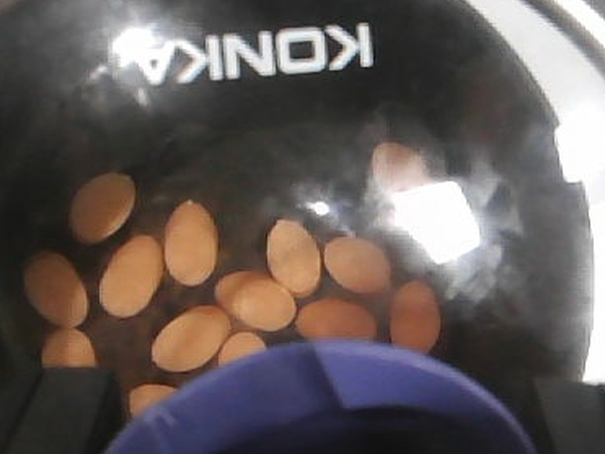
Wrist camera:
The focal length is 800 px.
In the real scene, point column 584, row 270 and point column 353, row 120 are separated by 3.4 inches, point to point.
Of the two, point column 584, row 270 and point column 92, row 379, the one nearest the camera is point column 92, row 379.
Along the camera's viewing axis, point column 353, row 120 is 10.2 inches out.
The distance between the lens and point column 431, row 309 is 10.3 inches.
